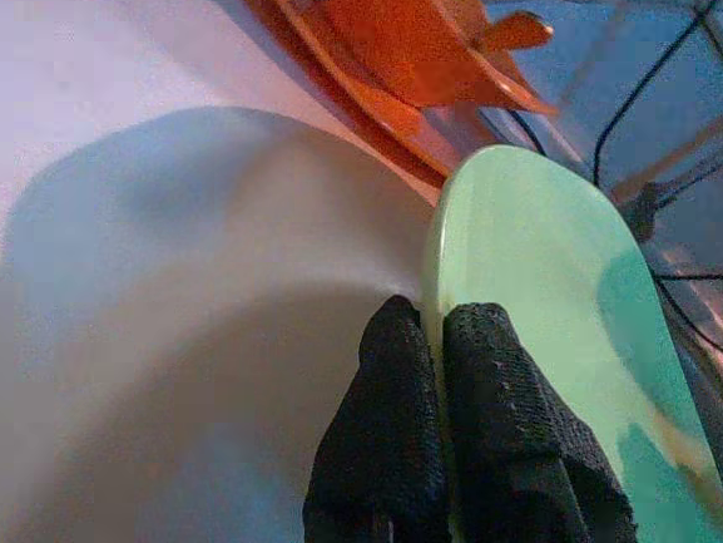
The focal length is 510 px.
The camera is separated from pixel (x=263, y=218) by 5.9 inches.
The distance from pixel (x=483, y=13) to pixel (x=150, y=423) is 14.7 inches.
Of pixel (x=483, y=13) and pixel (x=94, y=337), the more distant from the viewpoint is pixel (x=483, y=13).
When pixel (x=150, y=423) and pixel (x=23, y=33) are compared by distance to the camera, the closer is pixel (x=150, y=423).
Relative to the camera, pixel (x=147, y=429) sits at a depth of 3.8 inches.
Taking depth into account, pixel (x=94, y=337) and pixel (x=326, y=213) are 3.6 inches apart.
